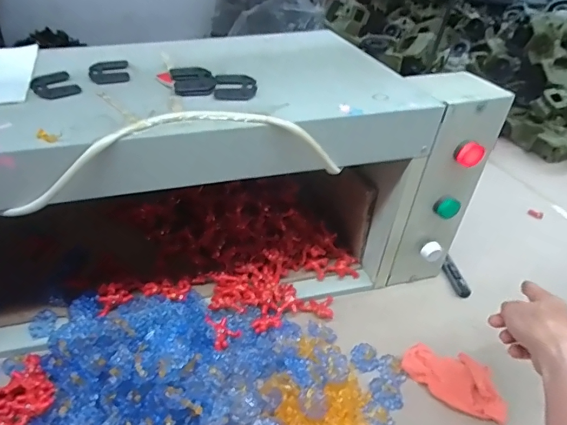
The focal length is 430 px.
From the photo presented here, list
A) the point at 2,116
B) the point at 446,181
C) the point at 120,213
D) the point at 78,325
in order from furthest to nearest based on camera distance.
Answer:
the point at 120,213
the point at 446,181
the point at 78,325
the point at 2,116

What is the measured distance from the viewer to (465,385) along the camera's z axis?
0.526m

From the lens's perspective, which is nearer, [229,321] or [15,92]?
[15,92]

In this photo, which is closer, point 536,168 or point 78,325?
point 78,325

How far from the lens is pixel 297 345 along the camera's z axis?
540mm

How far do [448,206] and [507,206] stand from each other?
1.070ft

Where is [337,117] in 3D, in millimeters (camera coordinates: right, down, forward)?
(51, -97, 452)

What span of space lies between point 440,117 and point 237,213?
0.294m

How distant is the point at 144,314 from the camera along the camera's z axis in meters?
0.531

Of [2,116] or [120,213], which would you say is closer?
[2,116]

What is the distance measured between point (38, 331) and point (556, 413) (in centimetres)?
53.2

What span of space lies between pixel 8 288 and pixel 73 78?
0.959ft

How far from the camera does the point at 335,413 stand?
1.558ft

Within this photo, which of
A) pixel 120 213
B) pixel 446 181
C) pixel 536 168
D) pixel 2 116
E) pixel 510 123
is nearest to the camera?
pixel 2 116

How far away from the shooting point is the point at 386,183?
57.6cm

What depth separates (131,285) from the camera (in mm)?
564

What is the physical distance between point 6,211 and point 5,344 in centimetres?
21.2

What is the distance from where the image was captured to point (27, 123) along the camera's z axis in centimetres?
38.9

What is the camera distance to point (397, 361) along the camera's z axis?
54.7cm

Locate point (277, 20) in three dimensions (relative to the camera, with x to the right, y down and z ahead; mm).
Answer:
(-40, -888, 2018)

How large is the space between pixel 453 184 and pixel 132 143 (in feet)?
1.276

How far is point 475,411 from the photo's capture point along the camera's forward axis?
50.7cm

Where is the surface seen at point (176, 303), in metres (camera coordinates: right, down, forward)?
(-0.139, 0.116, 0.539)
